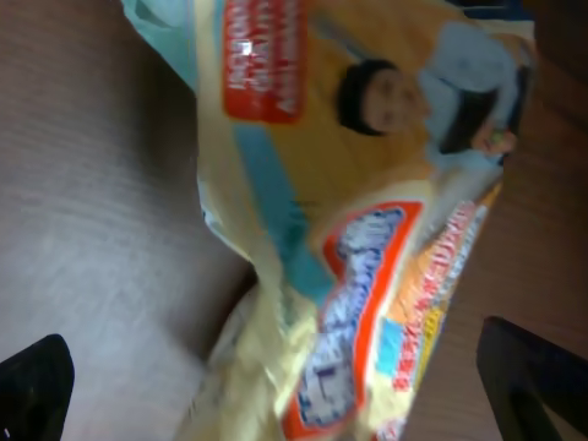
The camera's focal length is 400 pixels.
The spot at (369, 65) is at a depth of 8.7 cm.
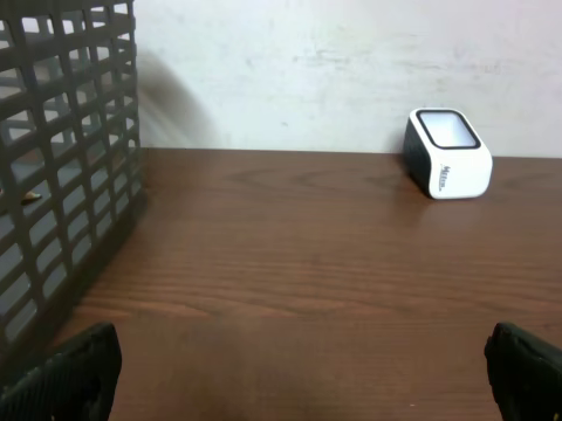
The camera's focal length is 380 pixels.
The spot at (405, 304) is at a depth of 33.3 cm.
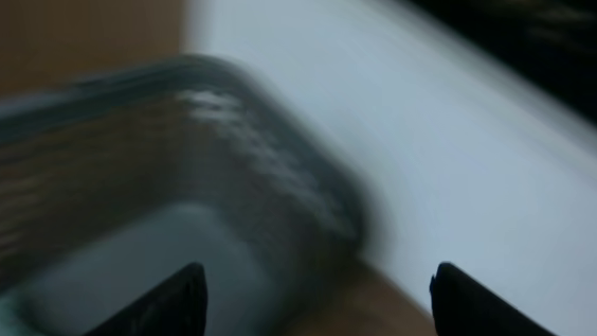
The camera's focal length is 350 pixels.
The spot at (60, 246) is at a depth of 46.2 cm.
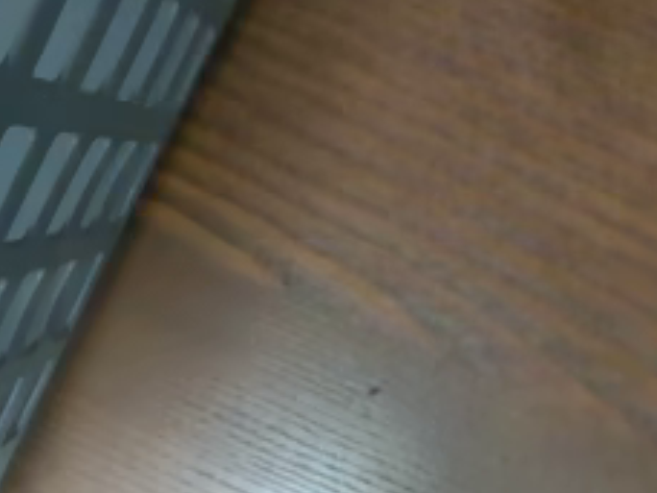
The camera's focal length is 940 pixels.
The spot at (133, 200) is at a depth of 31.6 cm.
